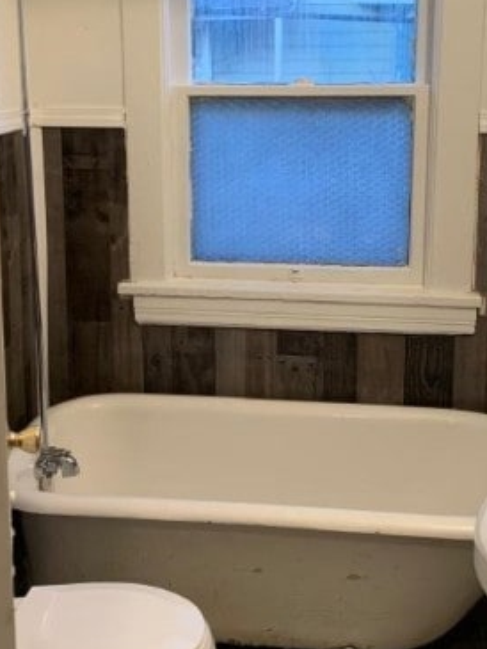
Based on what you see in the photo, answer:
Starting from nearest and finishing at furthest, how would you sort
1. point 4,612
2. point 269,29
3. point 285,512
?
point 4,612 → point 285,512 → point 269,29

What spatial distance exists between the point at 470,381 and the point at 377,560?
0.83 meters

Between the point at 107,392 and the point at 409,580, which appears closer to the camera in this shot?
the point at 409,580

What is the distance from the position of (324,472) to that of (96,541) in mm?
819

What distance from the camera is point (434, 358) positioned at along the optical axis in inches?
116

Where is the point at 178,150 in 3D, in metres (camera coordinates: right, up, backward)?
(-0.19, 0.51, -2.95)

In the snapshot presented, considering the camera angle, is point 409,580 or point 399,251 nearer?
point 409,580

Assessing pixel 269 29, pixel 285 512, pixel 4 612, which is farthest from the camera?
pixel 269 29

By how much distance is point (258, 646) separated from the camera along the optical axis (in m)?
2.49

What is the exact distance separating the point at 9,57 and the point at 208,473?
1.32 meters

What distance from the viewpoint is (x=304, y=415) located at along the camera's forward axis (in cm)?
293

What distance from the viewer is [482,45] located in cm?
271

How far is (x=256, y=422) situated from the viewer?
9.69 feet

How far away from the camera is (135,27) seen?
2.82 metres

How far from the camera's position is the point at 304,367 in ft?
9.86

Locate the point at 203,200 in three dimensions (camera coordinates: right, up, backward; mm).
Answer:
(-119, 371, -2990)

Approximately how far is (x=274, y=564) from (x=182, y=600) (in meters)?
0.35

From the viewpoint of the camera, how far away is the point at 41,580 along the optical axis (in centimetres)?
246

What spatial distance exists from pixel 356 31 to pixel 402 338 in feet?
2.92

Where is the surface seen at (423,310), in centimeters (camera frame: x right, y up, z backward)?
(51, 4, -289)

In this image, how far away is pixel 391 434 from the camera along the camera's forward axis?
9.52 feet

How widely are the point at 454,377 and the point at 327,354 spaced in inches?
14.6

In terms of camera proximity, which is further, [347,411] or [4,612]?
[347,411]
